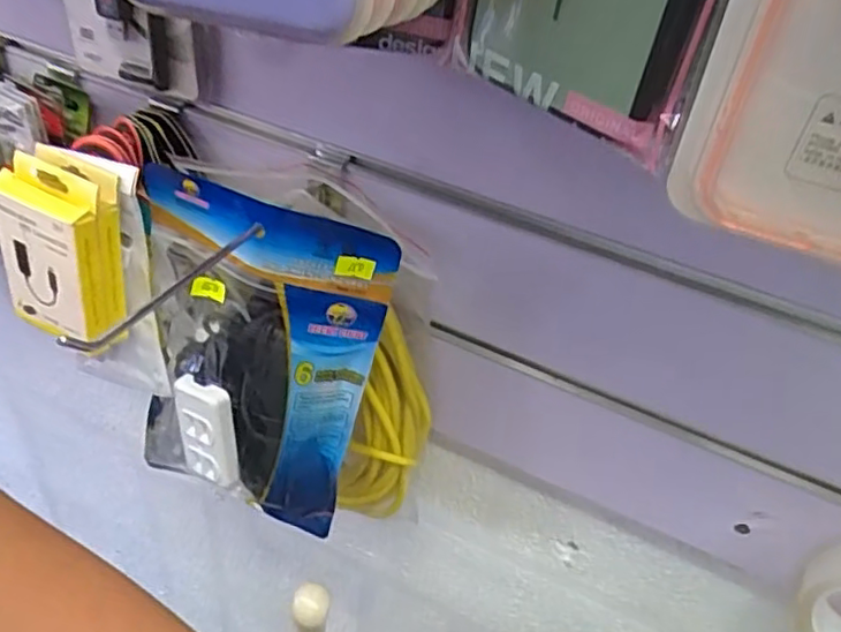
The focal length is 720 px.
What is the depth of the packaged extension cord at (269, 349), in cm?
45.4
